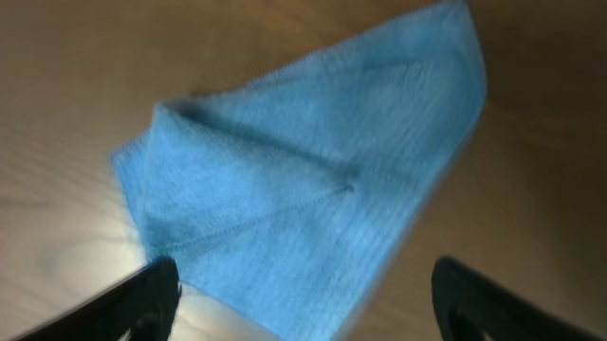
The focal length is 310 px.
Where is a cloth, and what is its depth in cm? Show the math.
Location: (279, 171)
Edge pixels: (147, 256), (463, 142)
Size in the image = √((463 - 147)² + (256 - 142)²) = 336 px
Physical size ≈ 25.6 cm
Depth = focal length × physical size / size in the image = 310 × 25.6 / 336 = 23.6 cm
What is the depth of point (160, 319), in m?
0.082
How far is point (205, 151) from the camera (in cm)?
22.5
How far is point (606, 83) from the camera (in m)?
0.237
